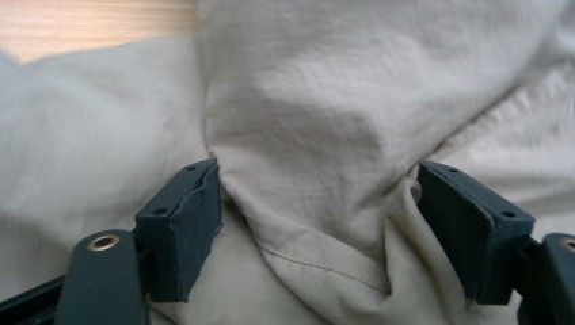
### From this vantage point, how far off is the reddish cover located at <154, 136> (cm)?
no reddish cover visible

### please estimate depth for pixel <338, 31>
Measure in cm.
11 cm

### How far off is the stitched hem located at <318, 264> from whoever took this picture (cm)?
9 cm

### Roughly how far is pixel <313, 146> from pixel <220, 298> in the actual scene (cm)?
6 cm

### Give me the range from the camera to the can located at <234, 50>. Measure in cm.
not in frame

